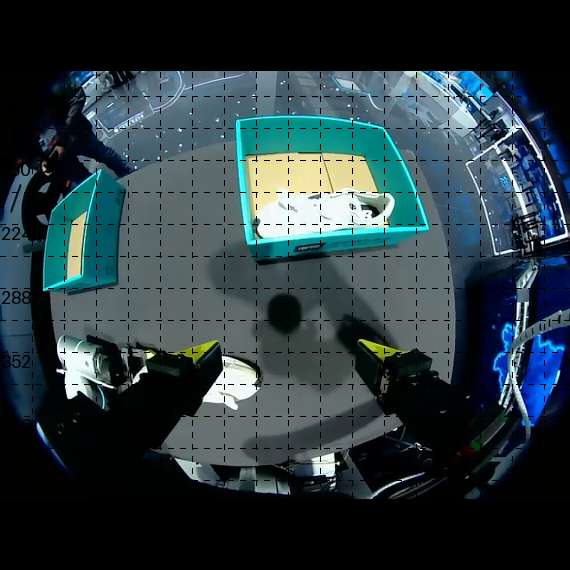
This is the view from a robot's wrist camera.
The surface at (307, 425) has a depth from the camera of 38.2 centimeters.
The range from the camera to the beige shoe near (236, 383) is 32.1 centimeters.
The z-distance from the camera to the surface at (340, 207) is 33.3 centimeters.
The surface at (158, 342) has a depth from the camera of 36.7 centimeters.
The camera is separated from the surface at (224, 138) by 42.4 centimeters.
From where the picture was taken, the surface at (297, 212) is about 34.2 centimeters away.
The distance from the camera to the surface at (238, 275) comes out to 40.4 centimeters.
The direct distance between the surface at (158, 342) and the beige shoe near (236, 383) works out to 22.8 centimeters.
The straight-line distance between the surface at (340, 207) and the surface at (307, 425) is 52.8 centimeters.
